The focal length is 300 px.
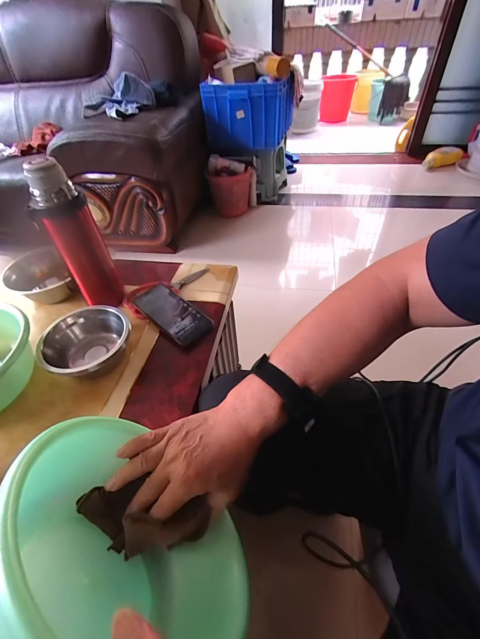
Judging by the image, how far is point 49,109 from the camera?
215.3 centimetres

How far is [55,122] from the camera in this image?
218.2cm

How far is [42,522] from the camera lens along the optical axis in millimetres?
272

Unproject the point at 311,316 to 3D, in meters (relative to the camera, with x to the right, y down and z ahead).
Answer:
(0.078, -0.003, 0.325)

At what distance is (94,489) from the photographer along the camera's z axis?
1.044 ft

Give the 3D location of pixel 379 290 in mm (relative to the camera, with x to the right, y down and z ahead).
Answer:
(137, -29, 295)

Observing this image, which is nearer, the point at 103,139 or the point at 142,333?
the point at 142,333

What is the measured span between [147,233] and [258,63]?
123.3cm

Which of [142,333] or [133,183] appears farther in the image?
[133,183]

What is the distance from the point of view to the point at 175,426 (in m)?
0.334

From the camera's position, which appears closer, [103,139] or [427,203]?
[103,139]

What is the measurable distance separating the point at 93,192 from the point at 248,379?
156.7 centimetres

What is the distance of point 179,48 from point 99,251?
1.992 metres

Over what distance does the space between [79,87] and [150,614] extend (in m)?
2.774

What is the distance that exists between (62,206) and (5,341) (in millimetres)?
266

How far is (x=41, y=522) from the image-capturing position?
0.893ft

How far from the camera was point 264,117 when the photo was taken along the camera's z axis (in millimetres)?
1848

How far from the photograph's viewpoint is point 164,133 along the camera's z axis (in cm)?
138.6

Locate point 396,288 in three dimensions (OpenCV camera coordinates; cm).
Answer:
(15.2, -3.1, 29.3)

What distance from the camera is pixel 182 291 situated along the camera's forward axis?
2.043ft

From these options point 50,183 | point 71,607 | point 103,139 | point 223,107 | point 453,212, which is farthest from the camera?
point 453,212

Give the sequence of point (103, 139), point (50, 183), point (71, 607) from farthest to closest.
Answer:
point (103, 139)
point (50, 183)
point (71, 607)

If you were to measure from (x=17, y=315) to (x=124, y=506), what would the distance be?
0.360 meters
